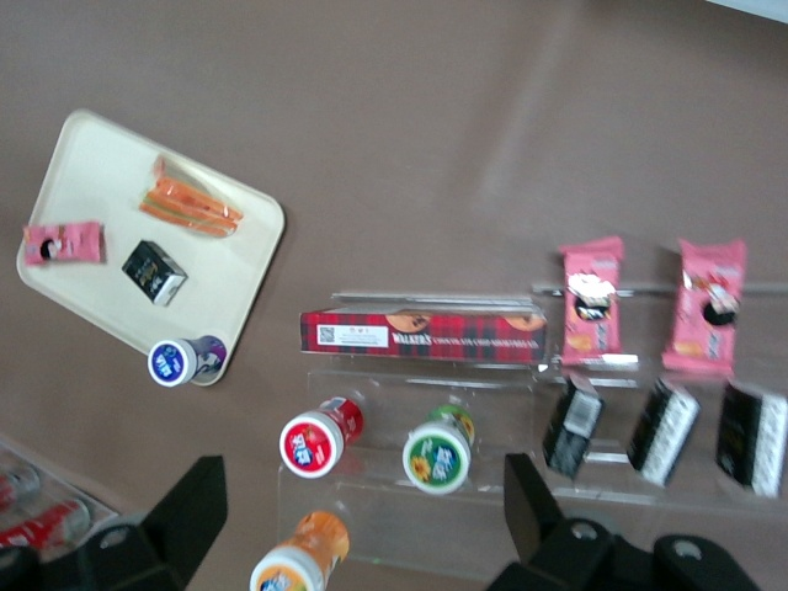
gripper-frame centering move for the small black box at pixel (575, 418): right: 0.152 m, then down: 0.075 m
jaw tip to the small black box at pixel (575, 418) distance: 0.281 m
